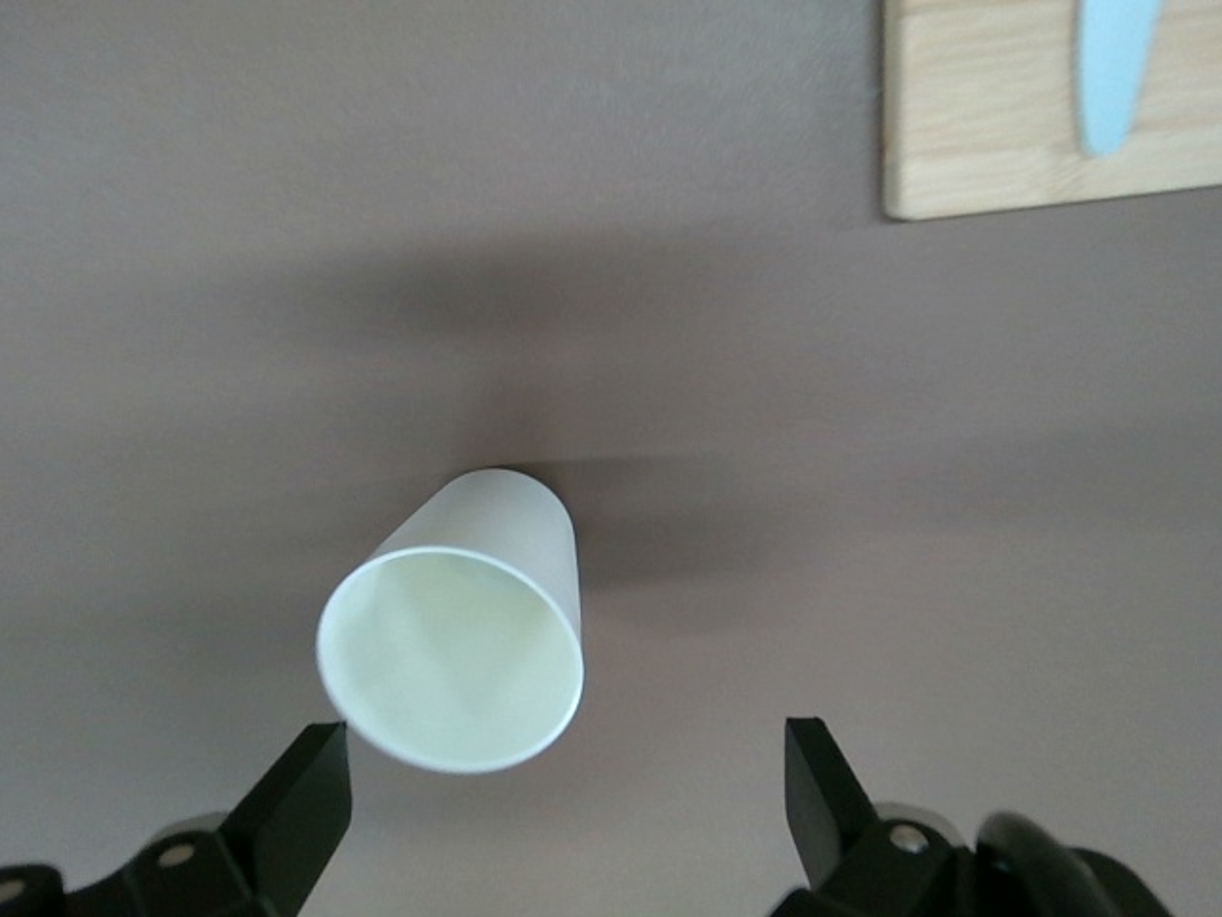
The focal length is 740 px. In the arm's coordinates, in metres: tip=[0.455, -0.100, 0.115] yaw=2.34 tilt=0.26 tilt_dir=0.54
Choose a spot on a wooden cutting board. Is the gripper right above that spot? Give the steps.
Wooden cutting board: at (978, 96)
Going straight down, the gripper lands at: (584, 616)
Offset right in the image: about 0.112 m
Offset up in the image: about 0.135 m
Image right, in the arm's axes = (cos(yaw), sin(yaw)) = (cos(2.34), sin(2.34)) = (-0.696, 0.718)
Image up, in the arm's axes = (-sin(yaw), cos(yaw)) = (-0.718, -0.696)
Move = offset right * image right + offset up * image up = 0.112 * (-0.696, 0.718) + 0.135 * (-0.718, -0.696) = (-0.175, -0.014) m
Goal = tip + move = (0.455, -0.100) + (-0.175, -0.014) = (0.280, -0.114) m
Distance to move = sqrt((-0.175)^2 + (-0.014)^2) = 0.176 m
Lined up (within 0.02 m)? 0.176 >= 0.02, so no
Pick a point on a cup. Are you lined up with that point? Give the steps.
Cup: at (451, 667)
Going straight down, the gripper lands at: (584, 616)
Offset right in the image: about -0.045 m
Offset up in the image: about -0.034 m
Image right, in the arm's axes = (cos(yaw), sin(yaw)) = (cos(2.34), sin(2.34)) = (-0.696, 0.718)
Image up, in the arm's axes = (-sin(yaw), cos(yaw)) = (-0.718, -0.696)
Move = offset right * image right + offset up * image up = -0.045 * (-0.696, 0.718) + (-0.034) * (-0.718, -0.696) = (0.056, -0.009) m
Goal = tip + move = (0.455, -0.100) + (0.056, -0.009) = (0.511, -0.109) m
Distance to move = sqrt(0.056^2 + (-0.009)^2) = 0.057 m
Lined up (within 0.02 m)? 0.057 >= 0.02, so no
